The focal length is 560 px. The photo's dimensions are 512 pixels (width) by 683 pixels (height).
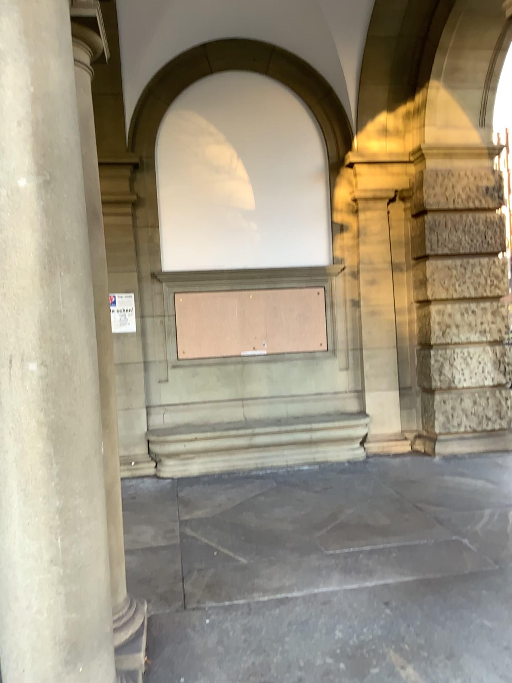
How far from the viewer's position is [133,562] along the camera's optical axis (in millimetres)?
3744

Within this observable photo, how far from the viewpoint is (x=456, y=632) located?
2791 mm

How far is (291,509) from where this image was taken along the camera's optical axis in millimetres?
4621

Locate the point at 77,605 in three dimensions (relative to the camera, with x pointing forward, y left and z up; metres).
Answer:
(2.04, 0.64, -0.98)

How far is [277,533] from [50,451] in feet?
8.39

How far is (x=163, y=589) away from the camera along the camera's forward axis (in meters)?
3.37

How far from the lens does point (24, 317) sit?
6.50 feet

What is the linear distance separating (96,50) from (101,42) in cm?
5

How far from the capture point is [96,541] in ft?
6.90

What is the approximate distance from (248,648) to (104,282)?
1.93 m

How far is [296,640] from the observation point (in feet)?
9.23

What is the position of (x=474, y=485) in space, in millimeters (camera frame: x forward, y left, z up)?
(4961, -1932, -1331)

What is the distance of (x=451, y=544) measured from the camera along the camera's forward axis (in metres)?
3.81

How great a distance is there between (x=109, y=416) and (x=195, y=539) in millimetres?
1781

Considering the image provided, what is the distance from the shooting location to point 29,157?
198 cm

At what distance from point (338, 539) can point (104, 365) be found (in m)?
2.25

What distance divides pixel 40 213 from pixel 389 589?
2746mm

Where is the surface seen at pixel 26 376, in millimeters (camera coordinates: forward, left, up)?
(1984, 802, -148)
